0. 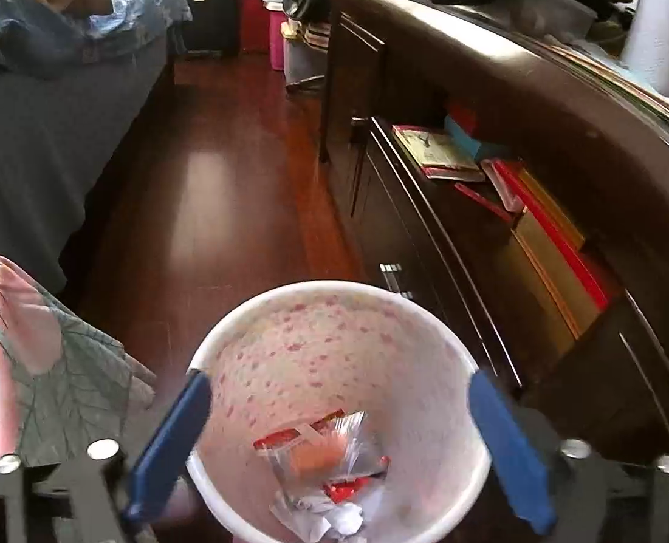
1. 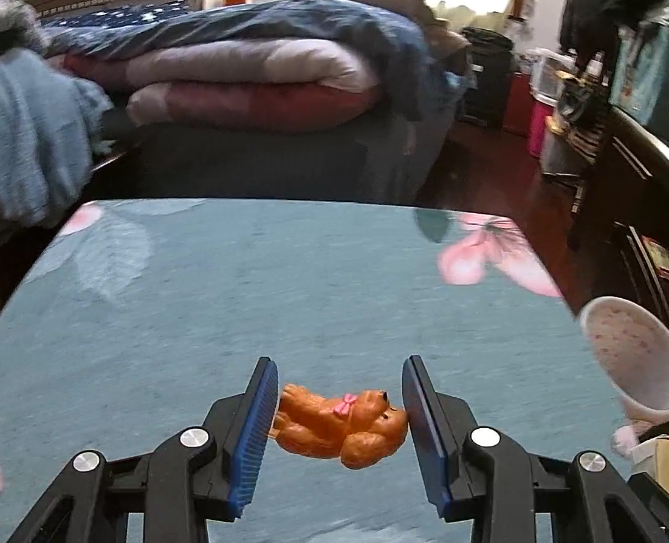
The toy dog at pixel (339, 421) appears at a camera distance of 4.4 inches.
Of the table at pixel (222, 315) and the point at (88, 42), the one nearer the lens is the table at pixel (222, 315).
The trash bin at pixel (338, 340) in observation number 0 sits 13.8 inches from the camera.
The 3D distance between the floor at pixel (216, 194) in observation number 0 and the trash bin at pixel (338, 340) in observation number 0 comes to 35.2 inches.
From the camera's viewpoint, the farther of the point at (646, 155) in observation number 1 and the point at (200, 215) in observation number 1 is the point at (646, 155) in observation number 1.
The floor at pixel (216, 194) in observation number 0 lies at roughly 43.5 inches from the camera.
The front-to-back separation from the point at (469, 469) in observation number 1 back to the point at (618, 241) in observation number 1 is 30.8 inches.
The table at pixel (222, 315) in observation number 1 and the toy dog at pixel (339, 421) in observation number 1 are 7.9 inches apart.
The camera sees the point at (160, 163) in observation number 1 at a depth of 29.5 inches.
